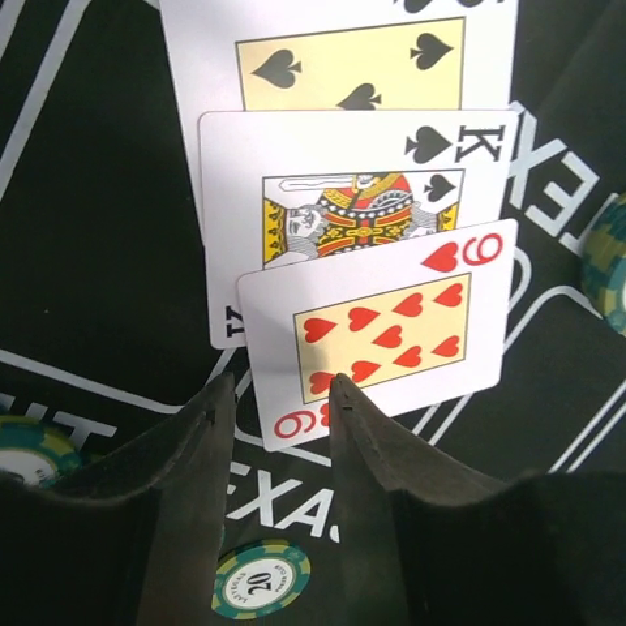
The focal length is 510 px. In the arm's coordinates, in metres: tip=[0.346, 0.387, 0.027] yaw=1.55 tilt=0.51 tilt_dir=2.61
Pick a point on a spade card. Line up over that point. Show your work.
Spade card: pixel (241, 55)
Spot straight below the gripper: (274, 375)
Error right in the image ~ -0.008 m
Error up in the image ~ 0.087 m
Image right, in the arm's axes = (cos(yaw), sin(yaw)) = (cos(1.55), sin(1.55)) = (0.021, 1.000)
Image up, in the arm's axes = (-sin(yaw), cos(yaw)) = (-1.000, 0.021)
Move = error right * image right + error up * image up = -0.008 * (0.021, 1.000) + 0.087 * (-1.000, 0.021) = (-0.087, -0.006) m
New position = tip + move = (0.346, 0.387) + (-0.087, -0.006) = (0.259, 0.381) m
Distance to move = sqrt((-0.087)**2 + (-0.006)**2) = 0.087 m
Lined up before moving (within 0.02 m)? 0.087 >= 0.02, so no
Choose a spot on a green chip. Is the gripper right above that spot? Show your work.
Green chip: pixel (262, 574)
Spot straight below the gripper: (274, 375)
Error right in the image ~ -0.005 m
Error up in the image ~ -0.085 m
Image right, in the arm's axes = (cos(yaw), sin(yaw)) = (cos(1.55), sin(1.55)) = (0.021, 1.000)
Image up, in the arm's axes = (-sin(yaw), cos(yaw)) = (-1.000, 0.021)
Move = error right * image right + error up * image up = -0.005 * (0.021, 1.000) + (-0.085) * (-1.000, 0.021) = (0.085, -0.007) m
New position = tip + move = (0.346, 0.387) + (0.085, -0.007) = (0.431, 0.380) m
Distance to move = sqrt(0.085**2 + (-0.007)**2) = 0.085 m
Lined up (within 0.02 m)? 0.085 >= 0.02, so no
